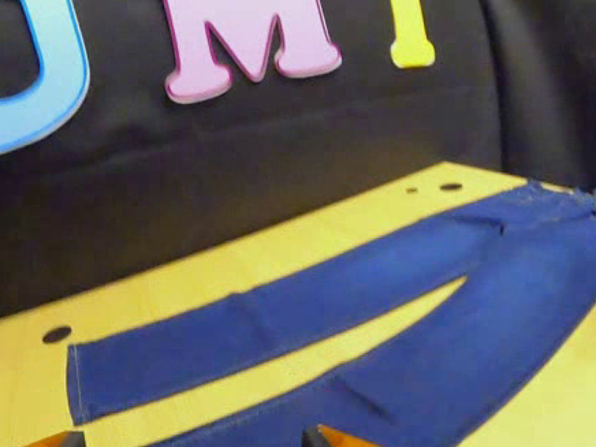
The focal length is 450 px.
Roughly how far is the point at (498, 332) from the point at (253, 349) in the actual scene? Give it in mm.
293 millimeters
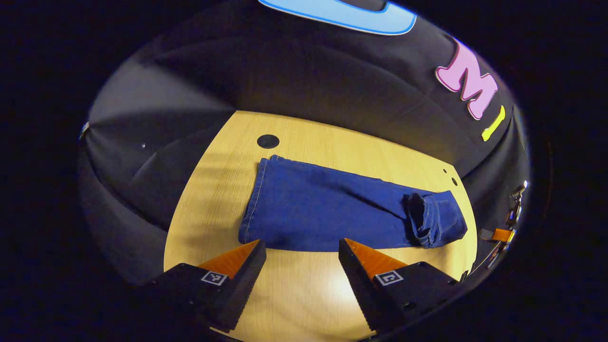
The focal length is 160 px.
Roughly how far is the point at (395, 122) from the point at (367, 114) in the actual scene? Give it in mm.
97 millimeters
